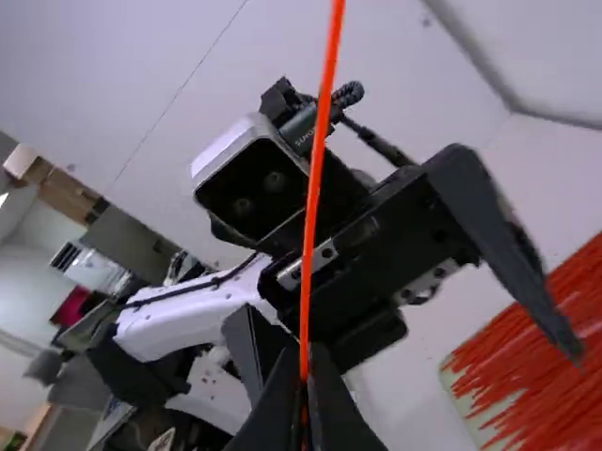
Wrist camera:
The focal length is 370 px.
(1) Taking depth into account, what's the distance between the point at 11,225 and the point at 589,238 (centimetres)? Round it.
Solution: I'd say 582 cm.
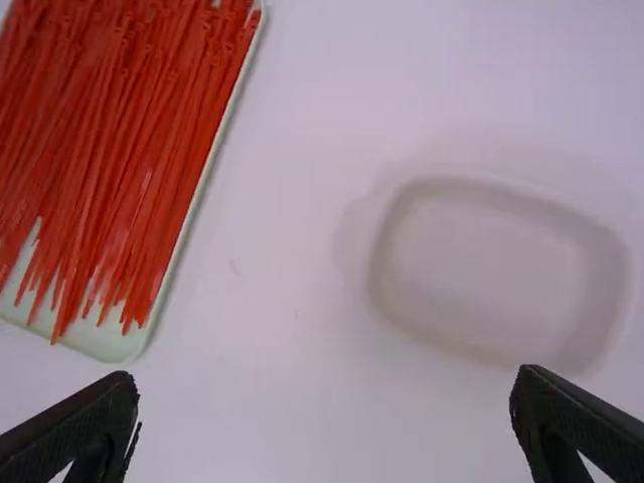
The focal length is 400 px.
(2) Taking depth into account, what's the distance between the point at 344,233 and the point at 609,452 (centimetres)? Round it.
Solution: I'd say 25 cm.
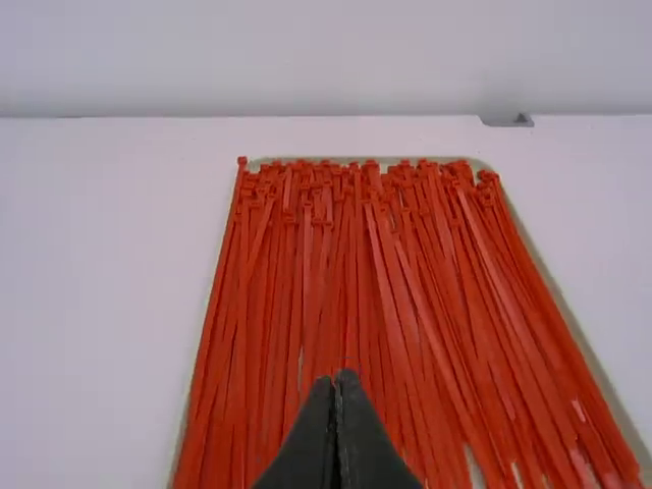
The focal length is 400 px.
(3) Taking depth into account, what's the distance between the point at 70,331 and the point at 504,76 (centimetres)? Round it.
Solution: I'd say 55 cm.
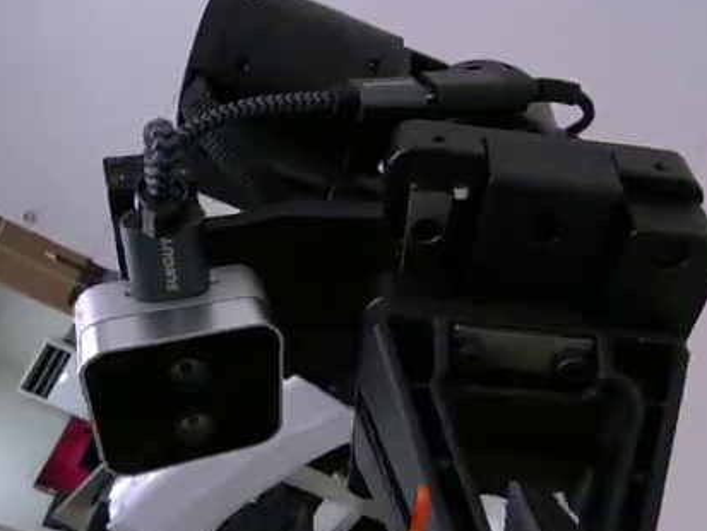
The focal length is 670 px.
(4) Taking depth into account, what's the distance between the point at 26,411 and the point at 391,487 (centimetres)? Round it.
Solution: I'd say 573 cm.
